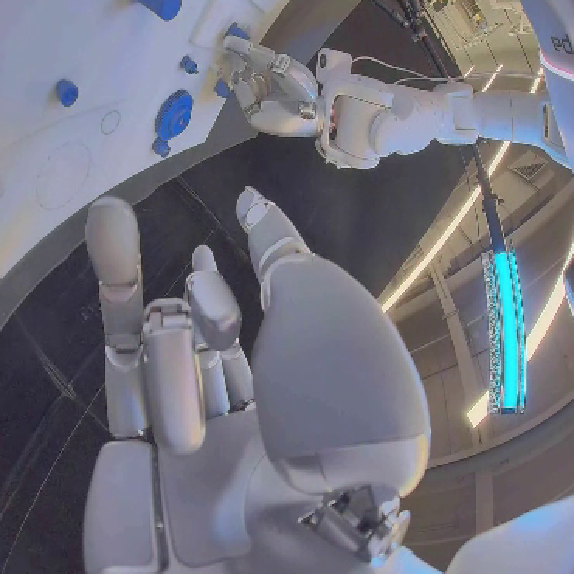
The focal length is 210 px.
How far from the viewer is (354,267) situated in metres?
1.213

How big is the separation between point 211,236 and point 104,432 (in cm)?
72.7

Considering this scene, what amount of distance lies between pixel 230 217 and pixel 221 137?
0.483 metres

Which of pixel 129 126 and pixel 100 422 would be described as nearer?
pixel 129 126

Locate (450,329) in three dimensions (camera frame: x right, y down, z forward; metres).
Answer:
(1.868, 0.386, 1.976)

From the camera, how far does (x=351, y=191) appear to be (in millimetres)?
1020

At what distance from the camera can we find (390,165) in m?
0.997

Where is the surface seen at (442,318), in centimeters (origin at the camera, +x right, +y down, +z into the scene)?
(215.2, 34.9, 244.7)

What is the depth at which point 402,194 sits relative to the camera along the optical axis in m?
1.079

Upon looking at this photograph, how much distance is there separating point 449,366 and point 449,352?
0.510ft

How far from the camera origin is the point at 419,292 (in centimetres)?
297.5

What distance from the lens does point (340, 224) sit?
42.67 inches

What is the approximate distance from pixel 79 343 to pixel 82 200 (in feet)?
1.857

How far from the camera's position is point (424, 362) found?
2555mm

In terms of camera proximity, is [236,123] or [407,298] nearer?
[236,123]

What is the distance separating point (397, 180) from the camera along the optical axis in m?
1.039

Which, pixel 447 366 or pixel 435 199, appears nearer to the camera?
pixel 435 199

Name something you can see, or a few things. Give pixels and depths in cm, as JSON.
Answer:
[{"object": "blue disc", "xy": [174, 114], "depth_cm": 20.2}]
